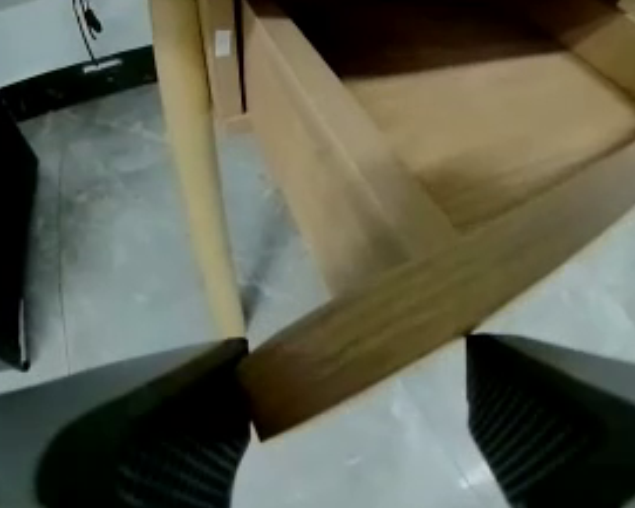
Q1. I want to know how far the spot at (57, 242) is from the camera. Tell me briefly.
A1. About 0.524 metres.

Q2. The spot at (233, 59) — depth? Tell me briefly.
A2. 0.172 metres, roughly.

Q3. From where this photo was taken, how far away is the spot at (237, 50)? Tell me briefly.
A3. The depth is 0.171 metres.

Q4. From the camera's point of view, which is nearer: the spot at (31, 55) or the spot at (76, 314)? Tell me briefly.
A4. Closer: the spot at (76, 314)

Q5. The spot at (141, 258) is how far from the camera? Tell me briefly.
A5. Close to 0.524 metres.

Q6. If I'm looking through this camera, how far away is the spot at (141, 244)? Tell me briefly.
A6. The spot at (141, 244) sits about 0.534 metres away.

